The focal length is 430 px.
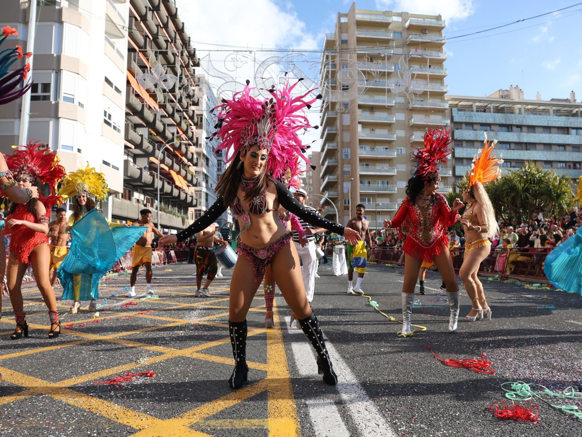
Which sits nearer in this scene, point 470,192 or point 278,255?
point 278,255

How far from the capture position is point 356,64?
15906 millimetres

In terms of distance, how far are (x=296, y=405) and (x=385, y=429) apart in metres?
0.64

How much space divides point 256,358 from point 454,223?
3.16 meters

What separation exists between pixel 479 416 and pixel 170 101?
5234cm

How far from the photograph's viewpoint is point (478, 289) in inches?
253

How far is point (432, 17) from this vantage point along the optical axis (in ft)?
238

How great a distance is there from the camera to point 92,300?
7.17 metres

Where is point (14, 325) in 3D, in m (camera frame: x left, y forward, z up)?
(3.89, 6.06, -1.50)

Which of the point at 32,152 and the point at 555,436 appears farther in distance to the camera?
the point at 32,152

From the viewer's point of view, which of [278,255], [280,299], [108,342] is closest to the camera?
[278,255]

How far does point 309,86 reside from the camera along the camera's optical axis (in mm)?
8599

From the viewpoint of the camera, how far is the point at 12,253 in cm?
505

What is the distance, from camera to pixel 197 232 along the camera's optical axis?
12.1 feet

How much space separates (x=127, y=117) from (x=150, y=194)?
356 inches

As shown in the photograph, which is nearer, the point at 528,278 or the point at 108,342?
the point at 108,342

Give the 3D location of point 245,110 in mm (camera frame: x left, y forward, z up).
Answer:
(400, 3837, 953)

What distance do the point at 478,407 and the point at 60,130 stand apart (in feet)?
98.6

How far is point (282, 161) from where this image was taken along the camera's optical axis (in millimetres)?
3972

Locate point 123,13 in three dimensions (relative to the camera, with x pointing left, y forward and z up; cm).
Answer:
(1422, 3661, 1735)

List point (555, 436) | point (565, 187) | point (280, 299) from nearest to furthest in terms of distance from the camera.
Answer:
point (555, 436), point (280, 299), point (565, 187)

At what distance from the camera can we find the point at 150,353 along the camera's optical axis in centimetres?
430

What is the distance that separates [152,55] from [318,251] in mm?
33373
